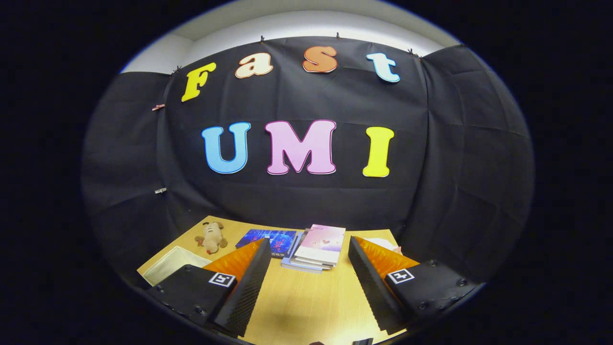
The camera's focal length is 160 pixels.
What depth does the camera see the surface at 295,139 at in meters? Digits only.
Answer: 0.768
How far does the surface at 382,74 lie from the point of view of this shot in meters? Digits only.
Answer: 0.650
Hey, which is nearer the camera, the surface at 423,160 or the surface at 342,285?
Answer: surface at 342,285
depth from camera for the surface at 291,201
Answer in meters. Digits only.
Answer: 0.859
Compute the depth of the surface at 320,271 in camera coordinates. Answer in meters. Digits only.
Answer: 0.470
